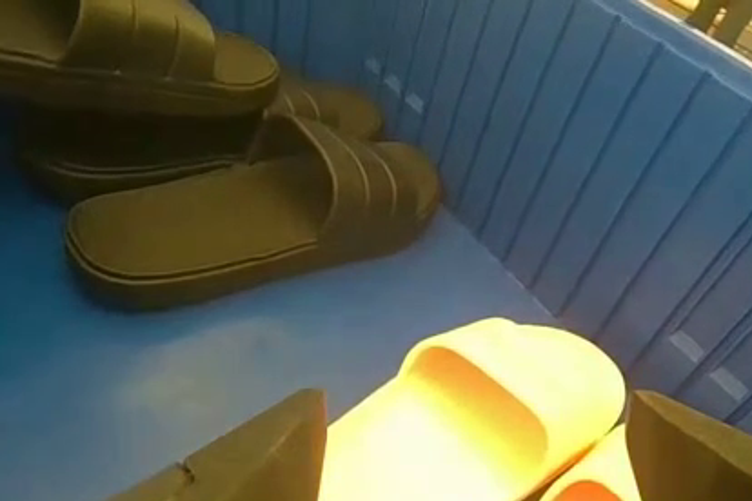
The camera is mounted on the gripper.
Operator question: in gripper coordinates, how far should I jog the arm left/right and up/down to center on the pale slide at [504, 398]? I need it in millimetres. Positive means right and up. (+28, -83)
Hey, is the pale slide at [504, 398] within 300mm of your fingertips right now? yes
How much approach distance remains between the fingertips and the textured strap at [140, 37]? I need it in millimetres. 265
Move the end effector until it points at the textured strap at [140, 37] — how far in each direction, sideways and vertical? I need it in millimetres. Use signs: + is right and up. (-171, +92)
